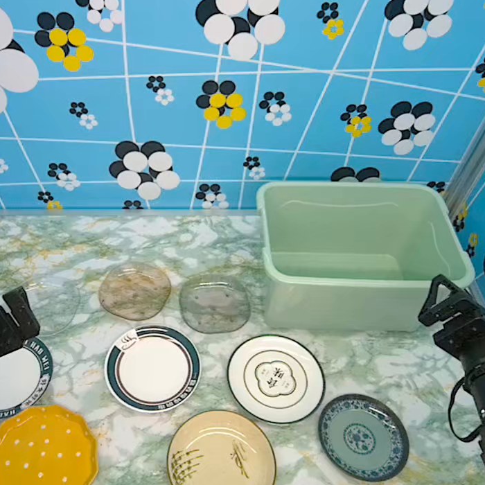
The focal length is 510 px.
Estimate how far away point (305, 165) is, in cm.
117.3
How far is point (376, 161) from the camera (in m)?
1.142
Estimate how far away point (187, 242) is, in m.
1.175
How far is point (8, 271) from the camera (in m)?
1.122
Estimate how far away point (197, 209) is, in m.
1.284
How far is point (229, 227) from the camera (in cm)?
120.6
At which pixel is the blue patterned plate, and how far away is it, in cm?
(361, 434), 88.4 cm
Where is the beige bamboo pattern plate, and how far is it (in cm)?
(222, 464), 85.5 cm
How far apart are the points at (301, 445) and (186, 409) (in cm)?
20.7
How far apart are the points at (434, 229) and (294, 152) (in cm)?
33.3
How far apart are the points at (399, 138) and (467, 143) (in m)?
0.151
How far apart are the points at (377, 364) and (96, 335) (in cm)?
54.5
